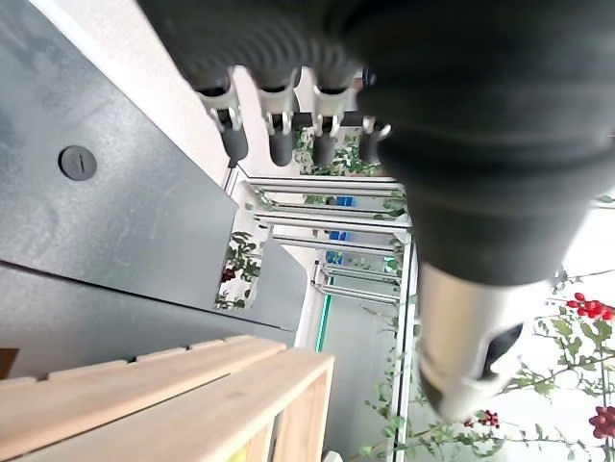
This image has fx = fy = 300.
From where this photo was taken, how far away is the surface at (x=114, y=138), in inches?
Roughly 9.6 inches.

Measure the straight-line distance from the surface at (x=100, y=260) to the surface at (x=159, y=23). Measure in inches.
They're about 8.7 inches apart.

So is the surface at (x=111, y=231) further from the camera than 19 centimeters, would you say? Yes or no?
yes

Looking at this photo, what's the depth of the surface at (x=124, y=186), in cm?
The surface at (x=124, y=186) sits about 25.5 centimeters away.

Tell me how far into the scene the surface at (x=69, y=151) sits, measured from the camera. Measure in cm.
It's about 21.1 centimeters away.

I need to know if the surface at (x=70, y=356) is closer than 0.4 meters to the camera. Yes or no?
yes

